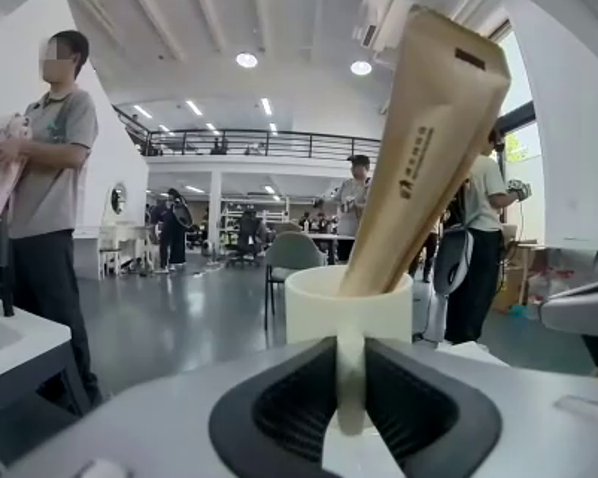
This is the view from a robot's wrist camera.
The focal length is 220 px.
Compare the cup at (348, 300) with pixel (418, 337): which one is closer to the camera?
the cup at (348, 300)
State how much farther from the camera pixel (313, 43) is than pixel (193, 304). Round it.
about 279cm
Figure out whether the tube at (428, 151) or pixel (288, 30) is nearer the camera.
the tube at (428, 151)
Is pixel (513, 285) more distant from the camera than 97cm? Yes or no?
yes
Depth of pixel (212, 265) from the viewer? Round it.
about 466cm
Estimate how far pixel (193, 304) lies from the tube at (428, 151) in the physical scene. Round it.
about 265cm
